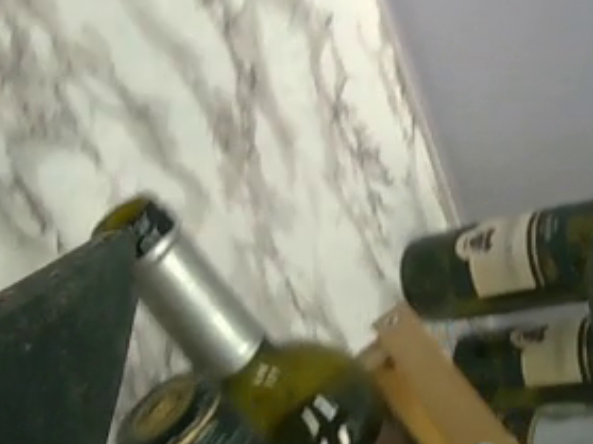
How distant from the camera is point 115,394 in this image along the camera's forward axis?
146mm

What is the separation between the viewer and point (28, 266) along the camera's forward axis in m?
0.441

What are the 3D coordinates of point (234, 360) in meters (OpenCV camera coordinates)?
(-0.021, 0.049, 0.311)

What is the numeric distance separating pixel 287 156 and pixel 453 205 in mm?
231

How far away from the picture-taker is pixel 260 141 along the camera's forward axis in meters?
0.587

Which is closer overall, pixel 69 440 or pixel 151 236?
pixel 69 440

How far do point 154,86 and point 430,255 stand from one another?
0.890 feet

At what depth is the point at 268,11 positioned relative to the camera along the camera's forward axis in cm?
61.6

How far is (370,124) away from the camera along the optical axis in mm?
693

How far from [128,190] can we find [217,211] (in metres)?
0.070

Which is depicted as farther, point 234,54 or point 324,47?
point 324,47

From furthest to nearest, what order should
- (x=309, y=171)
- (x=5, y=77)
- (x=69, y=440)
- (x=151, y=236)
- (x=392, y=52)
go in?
1. (x=392, y=52)
2. (x=309, y=171)
3. (x=5, y=77)
4. (x=151, y=236)
5. (x=69, y=440)

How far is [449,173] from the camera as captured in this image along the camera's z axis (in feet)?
2.555

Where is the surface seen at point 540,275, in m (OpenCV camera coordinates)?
(0.180, 0.039, 0.605)

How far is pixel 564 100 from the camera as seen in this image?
695 mm

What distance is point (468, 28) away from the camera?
0.723 metres

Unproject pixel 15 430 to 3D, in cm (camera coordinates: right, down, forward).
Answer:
(-3.4, 2.5, 11.0)

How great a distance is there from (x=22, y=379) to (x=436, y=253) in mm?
576

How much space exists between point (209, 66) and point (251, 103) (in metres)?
0.043

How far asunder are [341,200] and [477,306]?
137 mm

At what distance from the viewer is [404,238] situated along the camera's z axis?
702 mm

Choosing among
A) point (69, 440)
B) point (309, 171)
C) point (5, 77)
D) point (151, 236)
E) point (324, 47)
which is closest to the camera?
point (69, 440)
